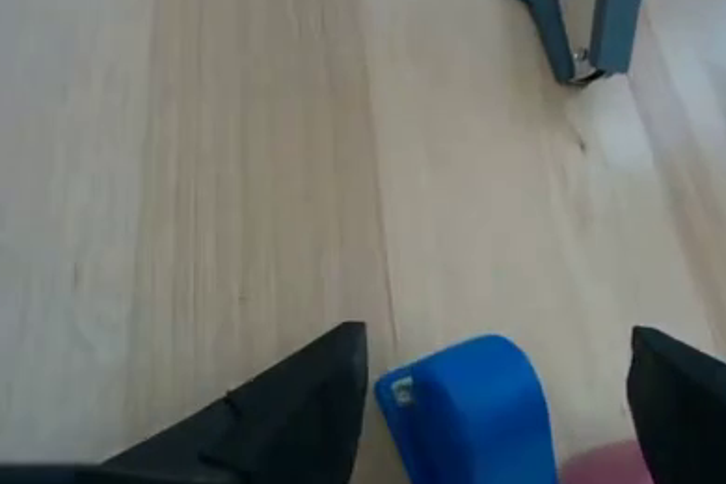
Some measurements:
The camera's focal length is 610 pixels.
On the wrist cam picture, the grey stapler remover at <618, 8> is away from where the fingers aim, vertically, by 60 millimetres up.
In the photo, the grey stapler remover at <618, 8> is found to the right of the gripper.
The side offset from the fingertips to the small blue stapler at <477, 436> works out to 4 millimetres left.
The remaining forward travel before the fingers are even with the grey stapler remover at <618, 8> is 77 millimetres.
